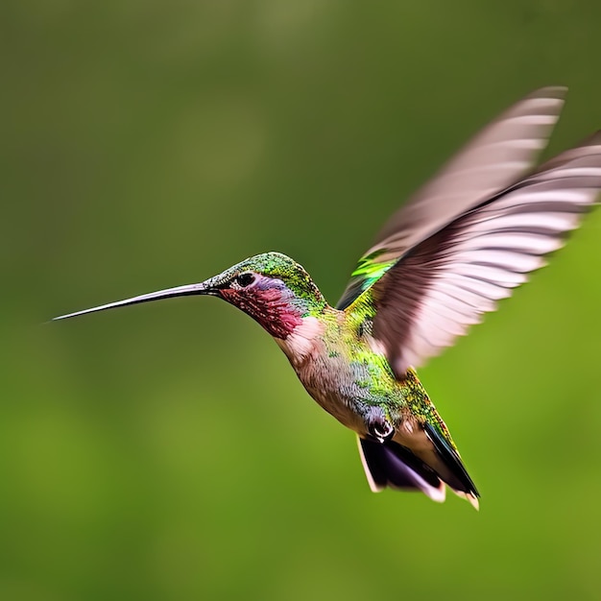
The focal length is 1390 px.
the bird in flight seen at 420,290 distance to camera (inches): 10.0
